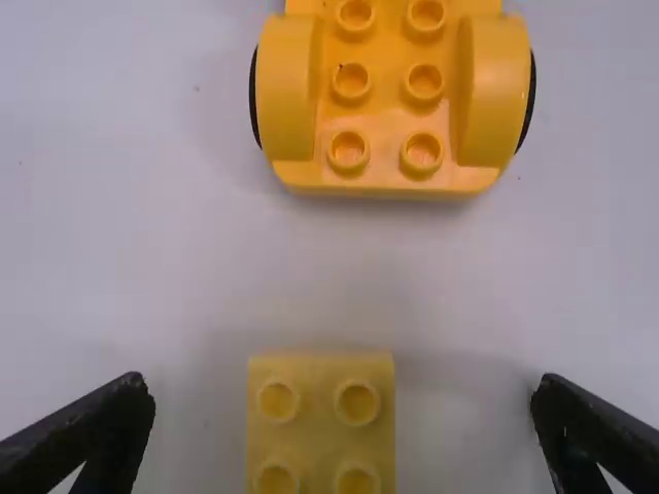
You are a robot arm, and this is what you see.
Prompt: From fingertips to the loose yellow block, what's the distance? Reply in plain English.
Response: Distance from the fingertips to the loose yellow block: 1.3 cm.

